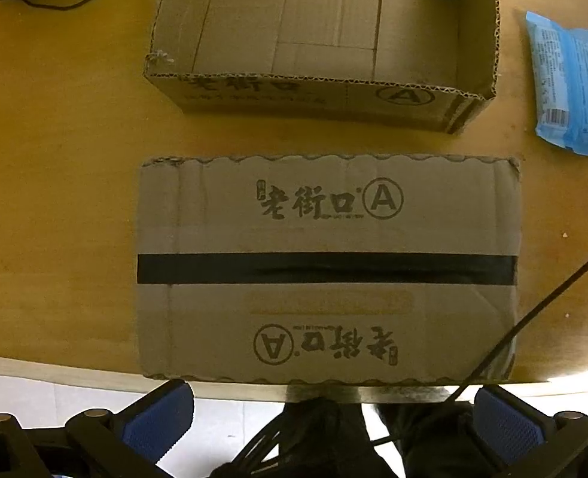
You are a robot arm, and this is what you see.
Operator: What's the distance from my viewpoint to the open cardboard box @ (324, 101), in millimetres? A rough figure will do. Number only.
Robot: 293
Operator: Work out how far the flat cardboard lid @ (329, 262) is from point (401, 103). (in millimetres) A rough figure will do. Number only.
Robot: 119
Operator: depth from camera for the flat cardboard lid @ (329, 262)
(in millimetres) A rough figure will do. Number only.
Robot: 240
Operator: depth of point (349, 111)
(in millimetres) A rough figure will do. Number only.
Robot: 306
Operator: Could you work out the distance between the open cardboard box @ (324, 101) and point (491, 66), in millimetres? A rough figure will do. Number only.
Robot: 113
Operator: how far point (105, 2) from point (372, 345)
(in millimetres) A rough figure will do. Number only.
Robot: 387
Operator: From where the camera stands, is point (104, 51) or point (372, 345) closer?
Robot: point (372, 345)
